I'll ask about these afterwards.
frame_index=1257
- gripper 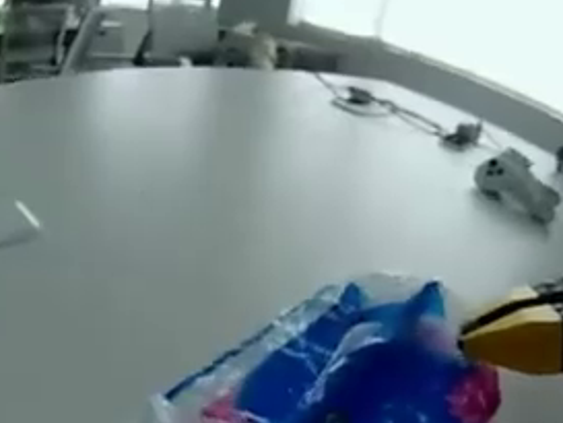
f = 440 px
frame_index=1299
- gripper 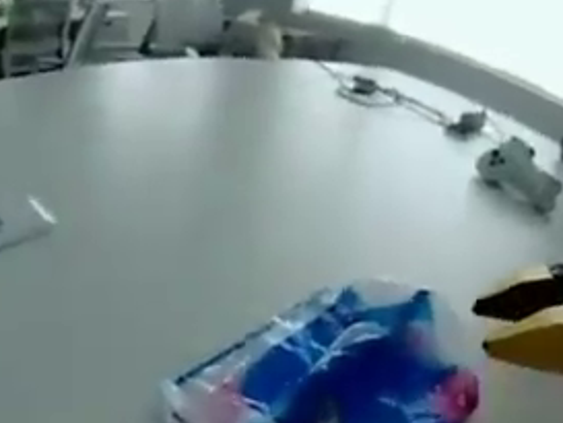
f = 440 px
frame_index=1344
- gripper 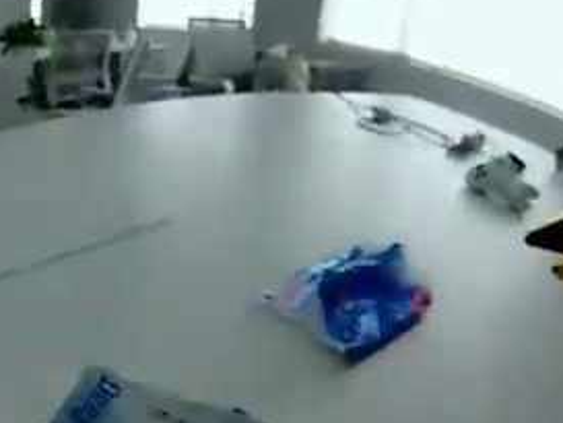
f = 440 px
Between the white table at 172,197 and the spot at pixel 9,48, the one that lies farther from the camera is the spot at pixel 9,48.
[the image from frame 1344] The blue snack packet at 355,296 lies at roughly 14.1 in from the camera.
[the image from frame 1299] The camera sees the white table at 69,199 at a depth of 12.5 in.
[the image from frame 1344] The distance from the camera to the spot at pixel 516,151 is 49.4 in.
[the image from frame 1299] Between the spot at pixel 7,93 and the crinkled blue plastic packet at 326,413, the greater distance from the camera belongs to the spot at pixel 7,93.
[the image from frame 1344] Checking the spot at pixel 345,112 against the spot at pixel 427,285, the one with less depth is the spot at pixel 427,285.
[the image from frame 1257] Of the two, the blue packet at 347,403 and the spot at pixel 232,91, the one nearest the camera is the blue packet at 347,403.
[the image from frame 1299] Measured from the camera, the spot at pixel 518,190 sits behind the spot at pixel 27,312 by 14.1 in.
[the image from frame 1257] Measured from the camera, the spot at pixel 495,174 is 22.4 in away.
